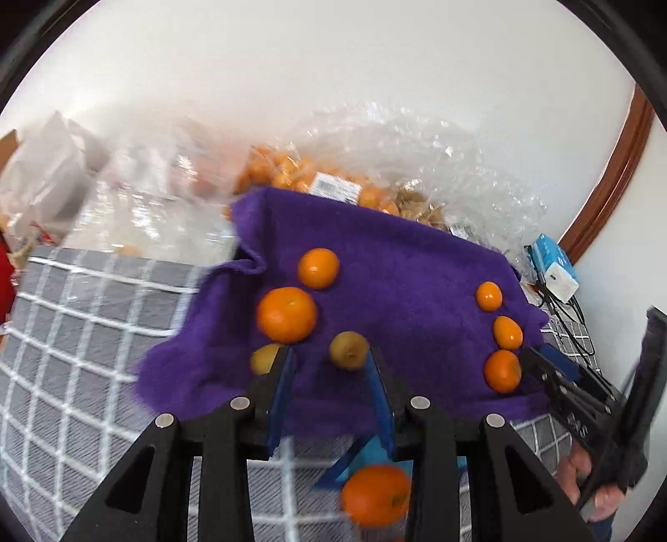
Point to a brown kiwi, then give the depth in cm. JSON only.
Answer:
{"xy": [348, 350], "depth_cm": 16.2}

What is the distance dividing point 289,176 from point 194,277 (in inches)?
6.90

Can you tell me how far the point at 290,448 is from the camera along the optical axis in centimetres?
13.6

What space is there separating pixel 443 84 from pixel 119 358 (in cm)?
49.4

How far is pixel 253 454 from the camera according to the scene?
6.3 cm

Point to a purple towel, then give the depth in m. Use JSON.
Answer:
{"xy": [400, 267], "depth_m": 0.264}

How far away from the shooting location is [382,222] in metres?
0.264

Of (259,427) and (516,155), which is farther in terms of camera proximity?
(516,155)

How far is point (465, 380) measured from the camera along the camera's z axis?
19.4 centimetres

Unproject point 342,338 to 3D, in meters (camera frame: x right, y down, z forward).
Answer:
(0.009, 0.032, 0.167)

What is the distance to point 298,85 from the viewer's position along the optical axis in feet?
0.901

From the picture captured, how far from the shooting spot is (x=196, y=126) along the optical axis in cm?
22.8

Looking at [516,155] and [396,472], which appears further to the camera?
[516,155]

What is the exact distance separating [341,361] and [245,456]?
10.7 cm

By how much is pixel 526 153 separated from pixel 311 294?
478 mm

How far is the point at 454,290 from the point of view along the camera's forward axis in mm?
266

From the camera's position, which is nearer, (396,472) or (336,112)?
(396,472)

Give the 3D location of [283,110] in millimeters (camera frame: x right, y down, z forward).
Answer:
(-67, -259, 302)

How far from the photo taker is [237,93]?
0.274 m
